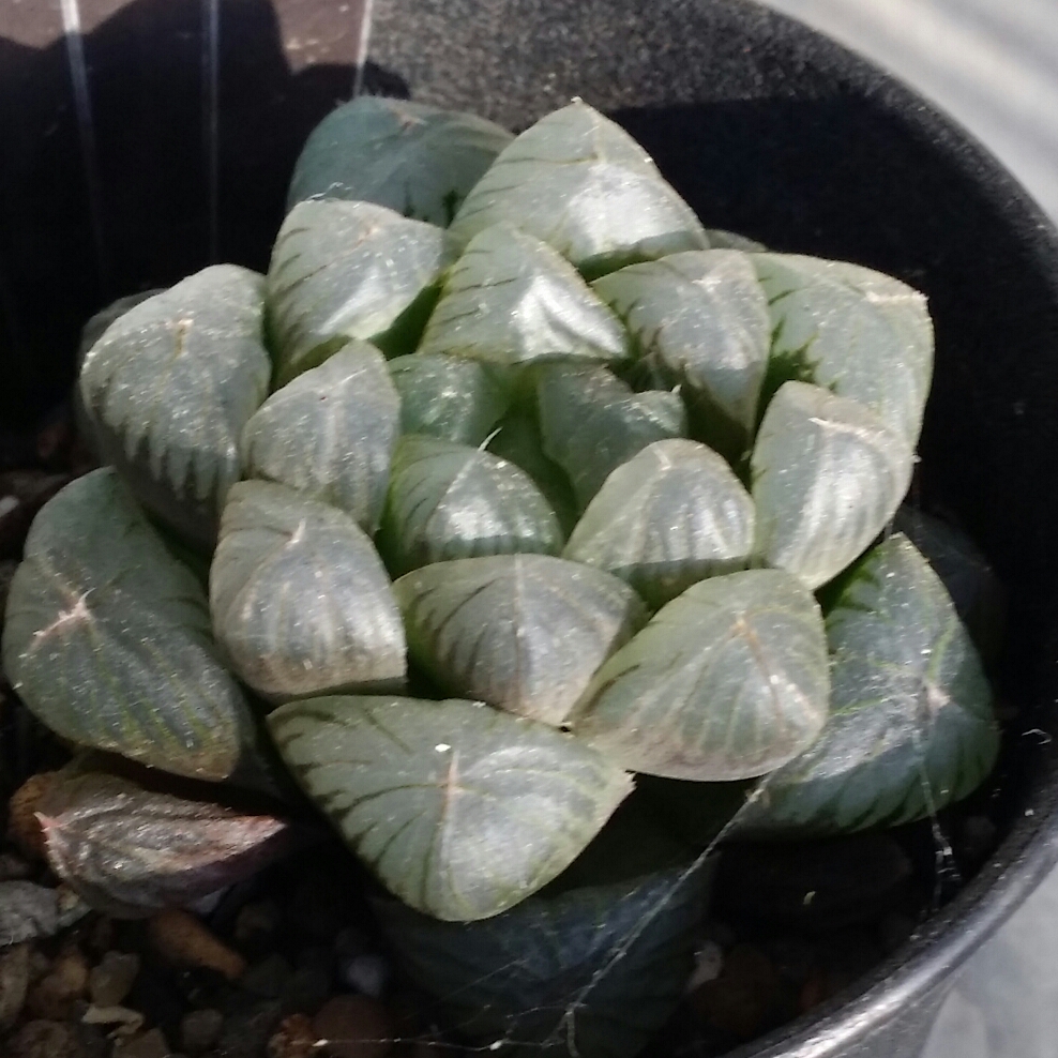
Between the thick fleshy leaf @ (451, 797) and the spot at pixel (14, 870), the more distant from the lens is the spot at pixel (14, 870).
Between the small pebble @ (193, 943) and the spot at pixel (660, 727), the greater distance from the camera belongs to the small pebble @ (193, 943).
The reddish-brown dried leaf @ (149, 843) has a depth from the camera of 13 cm.
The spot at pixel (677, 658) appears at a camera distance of 11 cm.
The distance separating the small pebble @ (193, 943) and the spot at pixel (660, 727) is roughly 4 cm.
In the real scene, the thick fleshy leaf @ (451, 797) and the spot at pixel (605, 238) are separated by 4 cm, point to point.
